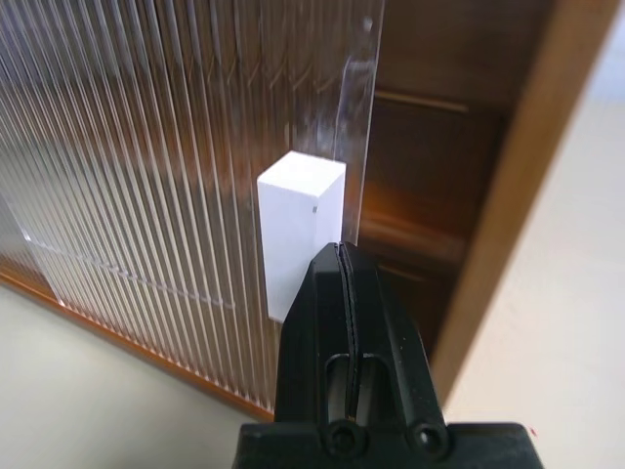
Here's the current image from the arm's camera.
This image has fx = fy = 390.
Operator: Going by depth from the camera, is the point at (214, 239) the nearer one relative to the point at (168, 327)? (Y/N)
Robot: Y
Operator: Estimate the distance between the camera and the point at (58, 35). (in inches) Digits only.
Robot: 4.7
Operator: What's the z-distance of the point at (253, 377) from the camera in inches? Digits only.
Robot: 7.2
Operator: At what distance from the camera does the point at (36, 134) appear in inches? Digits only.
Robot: 6.2
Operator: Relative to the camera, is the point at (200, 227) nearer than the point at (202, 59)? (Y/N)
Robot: N
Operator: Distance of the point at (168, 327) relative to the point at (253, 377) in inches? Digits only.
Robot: 1.9
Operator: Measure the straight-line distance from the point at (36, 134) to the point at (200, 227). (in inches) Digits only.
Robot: 3.4
